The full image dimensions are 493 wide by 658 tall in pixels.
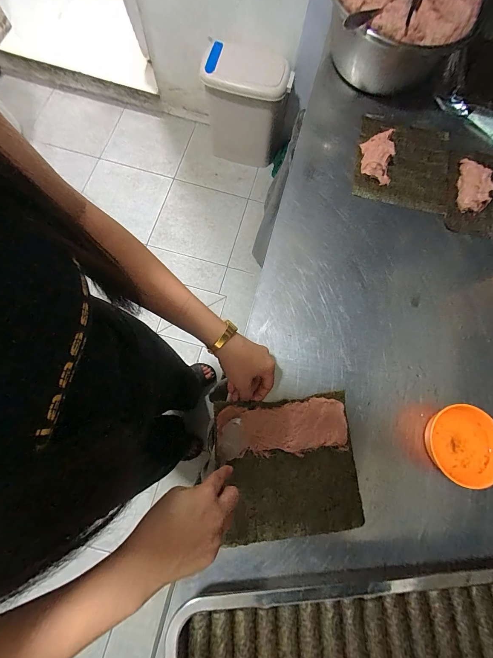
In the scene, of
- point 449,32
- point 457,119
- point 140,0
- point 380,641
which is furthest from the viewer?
point 140,0

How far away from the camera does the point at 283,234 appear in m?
0.50

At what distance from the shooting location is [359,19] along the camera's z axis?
466 millimetres

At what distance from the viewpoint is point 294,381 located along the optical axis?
17.75 inches

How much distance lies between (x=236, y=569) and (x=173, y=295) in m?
0.36

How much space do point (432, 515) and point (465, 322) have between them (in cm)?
30.4

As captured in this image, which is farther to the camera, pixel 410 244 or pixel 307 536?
pixel 410 244

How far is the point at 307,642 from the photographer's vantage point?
0.36 meters

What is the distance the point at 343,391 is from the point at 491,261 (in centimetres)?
37.2

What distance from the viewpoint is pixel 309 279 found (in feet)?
1.62

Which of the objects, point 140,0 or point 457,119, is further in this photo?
point 140,0

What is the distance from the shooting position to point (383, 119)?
57.2 centimetres

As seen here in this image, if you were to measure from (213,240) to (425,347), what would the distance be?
1141mm

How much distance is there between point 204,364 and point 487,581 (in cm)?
101.8

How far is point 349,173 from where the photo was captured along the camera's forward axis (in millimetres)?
546

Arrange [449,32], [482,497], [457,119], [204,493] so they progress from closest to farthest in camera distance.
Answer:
[204,493], [482,497], [449,32], [457,119]

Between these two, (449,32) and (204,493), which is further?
(449,32)

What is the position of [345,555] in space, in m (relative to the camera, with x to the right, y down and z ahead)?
(0.135, 0.305, 0.408)

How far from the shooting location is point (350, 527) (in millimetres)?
415

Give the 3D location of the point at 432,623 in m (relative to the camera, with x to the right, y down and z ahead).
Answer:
(0.230, 0.361, 0.371)

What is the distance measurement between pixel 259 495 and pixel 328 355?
0.736 ft

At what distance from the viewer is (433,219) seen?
51.7 centimetres

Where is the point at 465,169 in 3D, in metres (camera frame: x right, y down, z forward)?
(0.419, -0.307, 0.525)
